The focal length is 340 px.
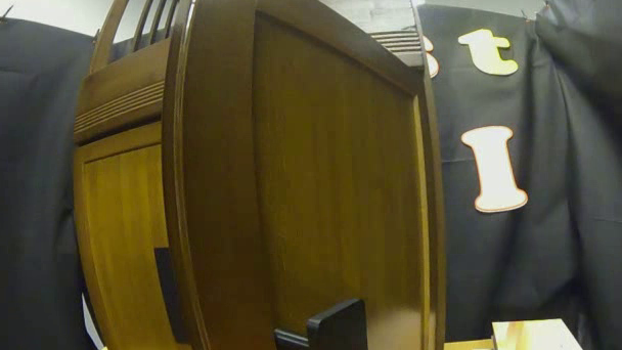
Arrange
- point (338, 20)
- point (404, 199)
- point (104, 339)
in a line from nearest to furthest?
point (338, 20) → point (404, 199) → point (104, 339)

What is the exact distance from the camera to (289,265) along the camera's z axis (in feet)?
0.509

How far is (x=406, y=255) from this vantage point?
28.2cm

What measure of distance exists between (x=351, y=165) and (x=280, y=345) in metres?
0.134

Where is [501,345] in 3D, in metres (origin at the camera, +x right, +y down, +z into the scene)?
(0.370, 0.364, 0.479)

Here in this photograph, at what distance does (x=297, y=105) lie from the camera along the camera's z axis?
0.176 m

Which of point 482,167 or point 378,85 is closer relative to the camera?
point 378,85

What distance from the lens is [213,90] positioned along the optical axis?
128mm

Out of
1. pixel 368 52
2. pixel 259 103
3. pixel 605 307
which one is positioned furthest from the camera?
pixel 605 307

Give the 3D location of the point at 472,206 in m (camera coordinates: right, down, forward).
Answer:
(0.494, 0.095, 0.925)

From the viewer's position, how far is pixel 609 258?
57.1 cm

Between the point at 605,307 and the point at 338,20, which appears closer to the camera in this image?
the point at 338,20

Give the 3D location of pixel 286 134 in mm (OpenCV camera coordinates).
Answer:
(-13, -24, 168)

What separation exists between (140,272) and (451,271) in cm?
87.0

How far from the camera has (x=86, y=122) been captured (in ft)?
1.497

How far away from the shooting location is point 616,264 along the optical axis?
538 millimetres

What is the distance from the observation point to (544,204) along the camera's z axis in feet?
2.799

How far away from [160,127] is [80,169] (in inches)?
7.46

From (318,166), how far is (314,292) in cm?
8.0

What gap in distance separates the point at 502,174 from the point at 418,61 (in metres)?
0.772

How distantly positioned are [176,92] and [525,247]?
1076mm

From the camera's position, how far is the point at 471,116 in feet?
3.242

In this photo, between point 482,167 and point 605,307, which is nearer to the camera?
point 605,307
